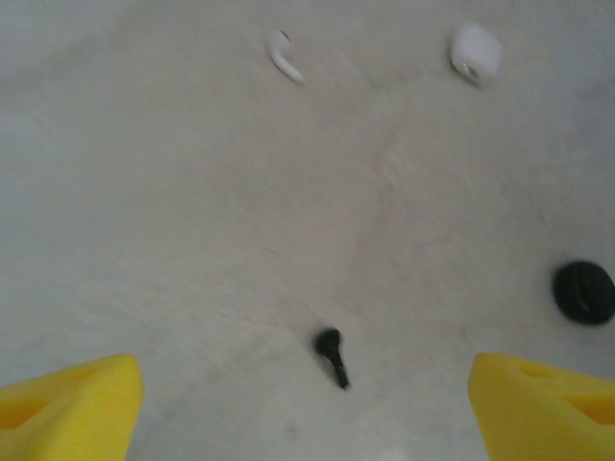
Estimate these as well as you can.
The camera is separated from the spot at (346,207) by 0.237 metres.
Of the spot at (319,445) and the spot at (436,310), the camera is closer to the spot at (319,445).
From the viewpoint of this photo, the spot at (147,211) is 0.191 metres away.
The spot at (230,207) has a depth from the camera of 0.209 metres.
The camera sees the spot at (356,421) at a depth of 0.200 metres.
